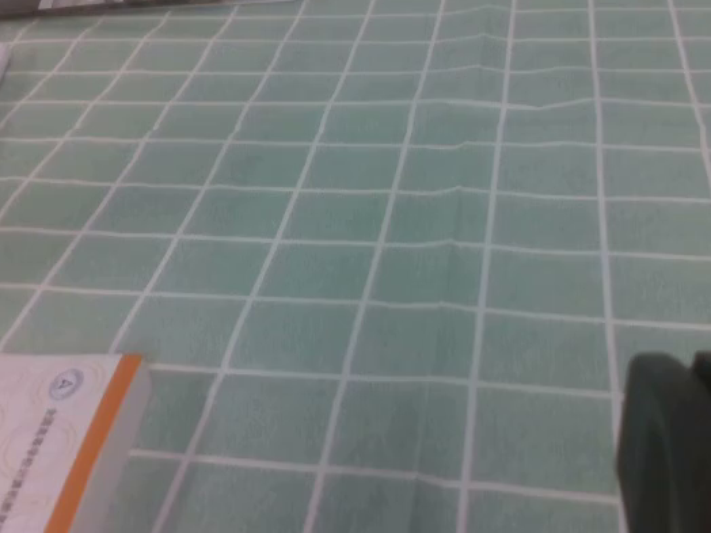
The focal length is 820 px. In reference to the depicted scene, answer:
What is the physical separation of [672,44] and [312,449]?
33.4cm

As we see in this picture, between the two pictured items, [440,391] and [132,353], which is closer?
[440,391]

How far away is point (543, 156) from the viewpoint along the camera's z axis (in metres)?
0.40

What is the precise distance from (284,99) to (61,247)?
0.16 meters

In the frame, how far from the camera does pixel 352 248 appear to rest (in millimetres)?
360

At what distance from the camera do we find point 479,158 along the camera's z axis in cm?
40.3

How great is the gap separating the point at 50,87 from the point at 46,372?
0.880 ft

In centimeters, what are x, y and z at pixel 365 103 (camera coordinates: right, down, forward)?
(0.6, -9.1, 45.5)

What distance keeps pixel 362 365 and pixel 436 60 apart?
0.24 metres

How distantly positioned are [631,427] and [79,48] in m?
0.51

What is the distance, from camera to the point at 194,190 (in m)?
0.41

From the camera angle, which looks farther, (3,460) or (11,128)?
(11,128)

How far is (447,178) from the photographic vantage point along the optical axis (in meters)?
0.39

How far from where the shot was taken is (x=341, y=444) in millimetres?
281

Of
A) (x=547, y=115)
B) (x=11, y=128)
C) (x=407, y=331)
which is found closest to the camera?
(x=407, y=331)

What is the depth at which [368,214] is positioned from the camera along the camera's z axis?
377 millimetres

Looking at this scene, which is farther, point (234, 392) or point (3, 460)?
point (234, 392)

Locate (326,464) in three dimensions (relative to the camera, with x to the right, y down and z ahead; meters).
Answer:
(-0.010, 0.066, 0.275)

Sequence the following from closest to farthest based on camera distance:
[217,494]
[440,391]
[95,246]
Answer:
[217,494] < [440,391] < [95,246]

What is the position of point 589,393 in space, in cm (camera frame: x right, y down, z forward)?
(8.1, 4.4, 28.7)

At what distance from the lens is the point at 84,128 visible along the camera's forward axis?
464mm

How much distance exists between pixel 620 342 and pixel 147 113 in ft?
0.98

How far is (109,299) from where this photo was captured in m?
0.35
